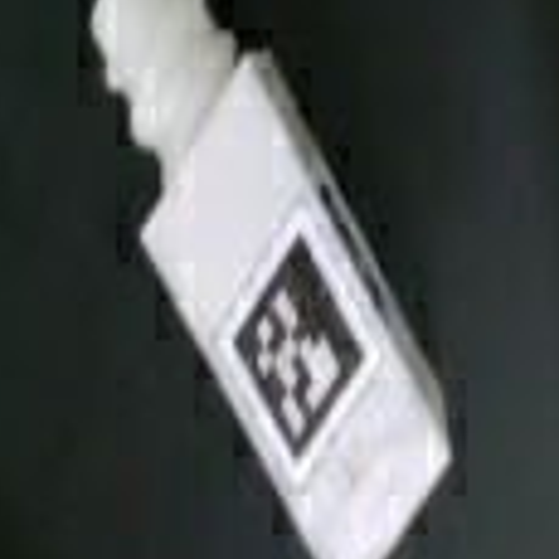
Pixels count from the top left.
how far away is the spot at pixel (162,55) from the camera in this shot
16.2 cm
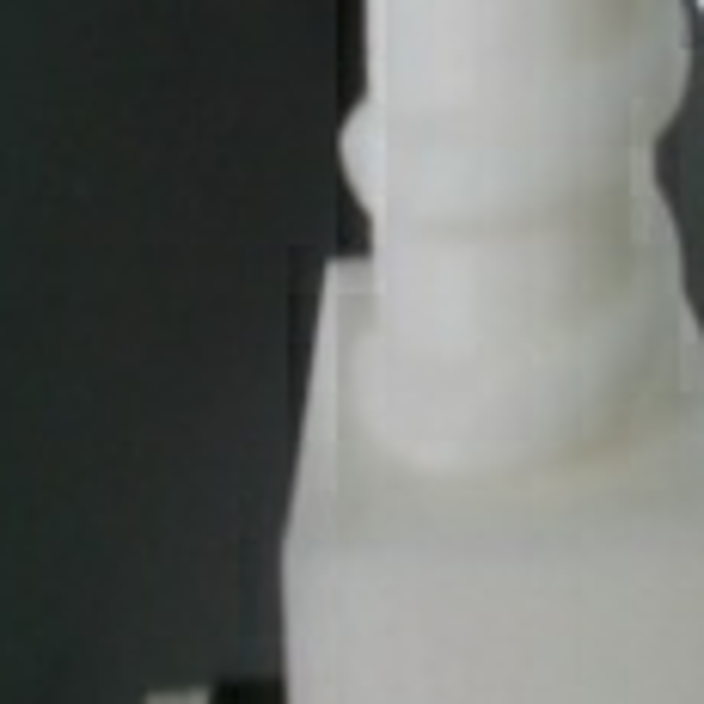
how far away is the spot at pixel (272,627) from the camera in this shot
17.3 cm
